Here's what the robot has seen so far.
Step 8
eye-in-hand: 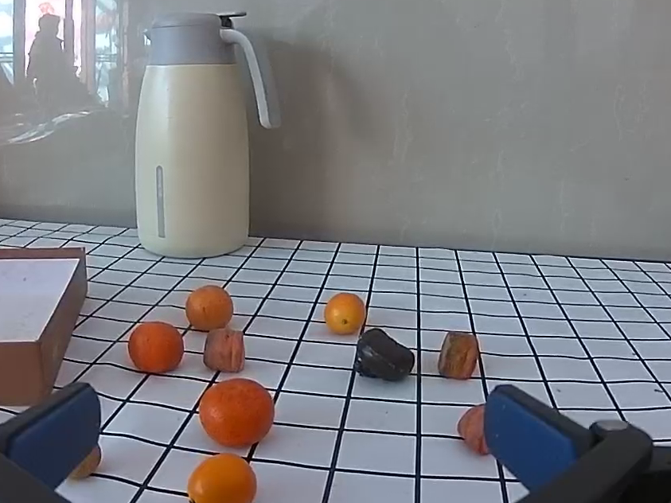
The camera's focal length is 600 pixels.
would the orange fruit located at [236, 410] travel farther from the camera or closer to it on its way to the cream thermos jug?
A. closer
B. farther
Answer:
B
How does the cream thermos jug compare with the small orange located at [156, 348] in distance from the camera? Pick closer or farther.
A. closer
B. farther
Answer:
B
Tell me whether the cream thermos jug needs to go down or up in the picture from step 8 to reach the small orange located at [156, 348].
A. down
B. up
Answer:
A
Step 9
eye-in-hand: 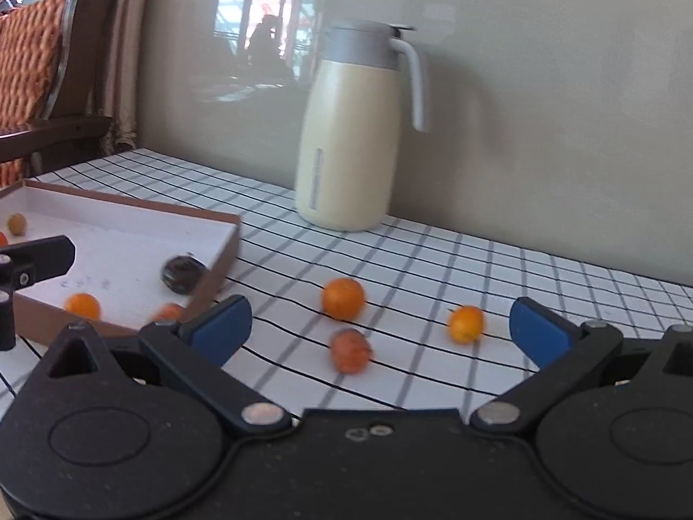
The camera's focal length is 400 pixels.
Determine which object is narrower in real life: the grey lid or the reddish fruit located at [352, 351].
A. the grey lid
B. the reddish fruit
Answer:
B
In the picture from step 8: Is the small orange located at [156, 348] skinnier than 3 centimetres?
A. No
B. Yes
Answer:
A
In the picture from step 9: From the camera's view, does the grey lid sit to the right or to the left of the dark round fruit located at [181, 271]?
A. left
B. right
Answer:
B
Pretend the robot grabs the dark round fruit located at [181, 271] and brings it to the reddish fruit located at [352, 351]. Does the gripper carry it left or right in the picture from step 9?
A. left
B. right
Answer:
B
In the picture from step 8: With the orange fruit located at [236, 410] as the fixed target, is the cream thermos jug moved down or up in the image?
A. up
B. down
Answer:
B
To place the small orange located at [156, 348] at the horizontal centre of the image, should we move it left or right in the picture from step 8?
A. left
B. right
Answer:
B
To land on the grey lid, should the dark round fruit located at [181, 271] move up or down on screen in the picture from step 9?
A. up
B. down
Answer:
A
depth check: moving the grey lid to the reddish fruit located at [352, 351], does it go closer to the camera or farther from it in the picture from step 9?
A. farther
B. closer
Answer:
B
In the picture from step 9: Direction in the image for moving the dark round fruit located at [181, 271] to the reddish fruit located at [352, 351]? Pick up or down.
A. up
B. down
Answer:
B
